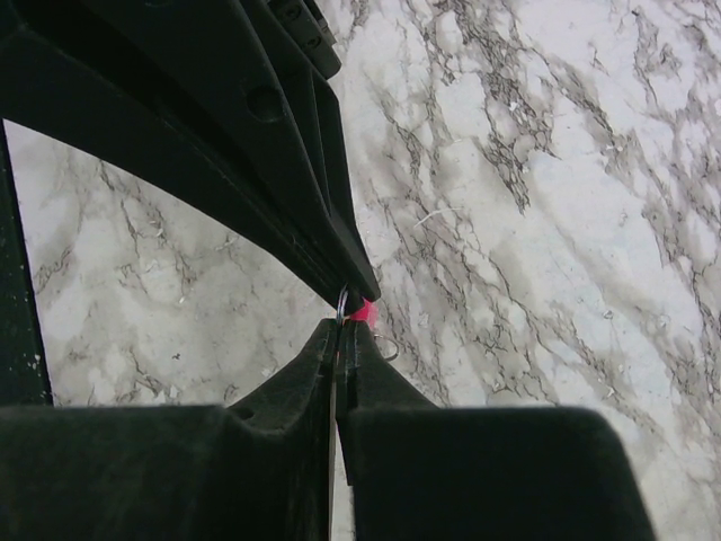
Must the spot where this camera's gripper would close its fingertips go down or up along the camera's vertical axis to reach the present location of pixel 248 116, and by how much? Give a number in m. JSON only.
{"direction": "up", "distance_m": 0.055}

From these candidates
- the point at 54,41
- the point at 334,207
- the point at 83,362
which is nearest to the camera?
the point at 54,41

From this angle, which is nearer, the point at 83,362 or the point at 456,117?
the point at 83,362

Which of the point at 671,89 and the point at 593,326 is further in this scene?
the point at 671,89

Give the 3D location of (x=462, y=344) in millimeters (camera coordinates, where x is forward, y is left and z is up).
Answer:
(334, -75, -54)

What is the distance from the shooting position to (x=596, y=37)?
378 millimetres

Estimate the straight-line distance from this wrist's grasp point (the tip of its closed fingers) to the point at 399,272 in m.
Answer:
0.195

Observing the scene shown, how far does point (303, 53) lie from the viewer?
5.28 inches

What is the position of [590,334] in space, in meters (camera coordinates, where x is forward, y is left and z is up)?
(0.340, -0.176, -0.047)

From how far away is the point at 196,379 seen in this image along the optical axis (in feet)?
1.054

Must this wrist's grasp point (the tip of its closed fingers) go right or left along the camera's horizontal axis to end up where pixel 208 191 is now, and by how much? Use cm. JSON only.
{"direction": "left", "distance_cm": 3.3}

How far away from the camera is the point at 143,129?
0.098 m

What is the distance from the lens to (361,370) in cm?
9.7

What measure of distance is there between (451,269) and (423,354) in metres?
0.068

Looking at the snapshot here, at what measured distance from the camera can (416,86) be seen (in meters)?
0.363

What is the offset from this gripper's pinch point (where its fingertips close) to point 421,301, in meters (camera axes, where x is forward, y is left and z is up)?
(0.188, -0.052, -0.004)

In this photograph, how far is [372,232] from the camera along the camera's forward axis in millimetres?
343

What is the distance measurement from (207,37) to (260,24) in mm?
30

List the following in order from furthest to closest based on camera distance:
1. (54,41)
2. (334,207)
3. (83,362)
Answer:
(83,362) → (334,207) → (54,41)

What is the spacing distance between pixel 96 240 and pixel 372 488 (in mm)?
364

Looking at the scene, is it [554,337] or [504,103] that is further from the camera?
[504,103]

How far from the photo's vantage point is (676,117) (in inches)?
14.59

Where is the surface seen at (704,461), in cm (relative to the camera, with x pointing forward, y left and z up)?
(32.9, -25.7, -14.2)

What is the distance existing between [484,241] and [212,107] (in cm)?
27.9

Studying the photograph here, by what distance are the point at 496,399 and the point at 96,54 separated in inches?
12.52

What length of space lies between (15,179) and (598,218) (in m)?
0.458

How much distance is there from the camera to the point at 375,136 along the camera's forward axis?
35.5 centimetres
